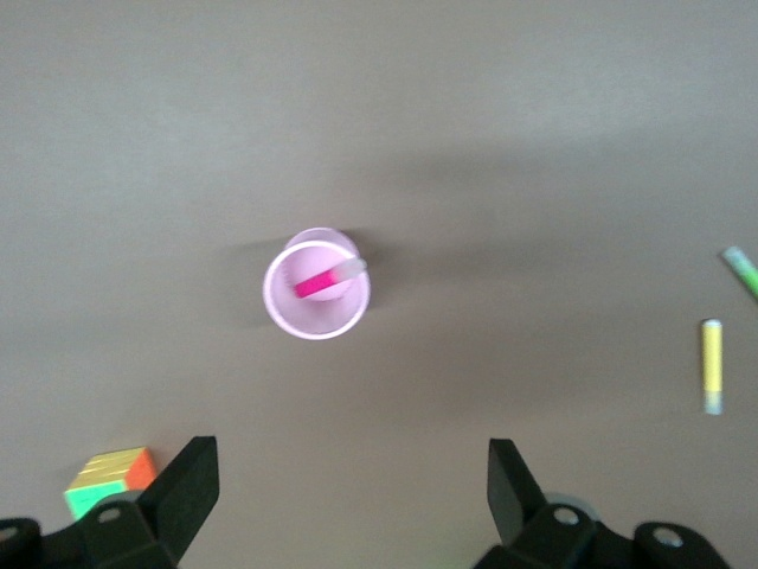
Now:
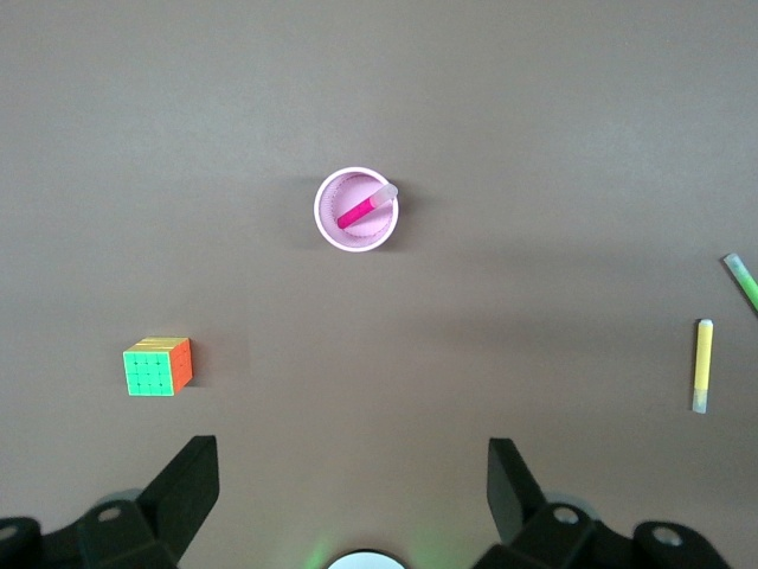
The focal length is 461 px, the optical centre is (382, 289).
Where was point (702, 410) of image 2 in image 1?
[716, 412]
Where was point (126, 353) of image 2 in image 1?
[70, 492]
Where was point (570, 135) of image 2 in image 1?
[545, 147]
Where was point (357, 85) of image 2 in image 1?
[289, 126]
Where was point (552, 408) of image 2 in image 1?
[563, 439]
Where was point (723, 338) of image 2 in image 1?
[731, 336]
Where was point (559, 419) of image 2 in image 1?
[572, 448]
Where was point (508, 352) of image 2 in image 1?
[509, 392]
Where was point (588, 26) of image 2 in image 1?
[550, 18]
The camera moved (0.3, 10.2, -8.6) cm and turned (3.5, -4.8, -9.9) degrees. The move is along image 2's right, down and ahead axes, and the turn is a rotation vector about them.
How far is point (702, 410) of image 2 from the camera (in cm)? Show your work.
Same point in image 1: (716, 412)
Lens distortion: small
With the camera's turn undone = (716, 412) rotated by (-3.5, 4.8, 9.9) degrees = (756, 517)
Parallax in y = 517 - 410 = 107 px
Pixels from centre = 517 - 289 = 228 px
Depth = (focal length * move down - pixels from centre * move ahead) / parallax = (461 * 10.2 - 228 * (-8.6)) / 107 = (4702.2 - (-1960.8)) / 107 = 6663 / 107 = 62.3 cm
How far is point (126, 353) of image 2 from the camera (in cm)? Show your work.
Same point in image 1: (70, 492)
Lens distortion: small
With the camera's turn undone = (70, 492) rotated by (-3.5, 4.8, 9.9) degrees = (85, 462)
Parallax in y = 462 - 353 = 109 px
Pixels from centre = 462 - 289 = 173 px
Depth = (focal length * move down - pixels from centre * move ahead) / parallax = (461 * 10.2 - 173 * (-8.6)) / 109 = (4702.2 - (-1487.8)) / 109 = 6190 / 109 = 56.8 cm
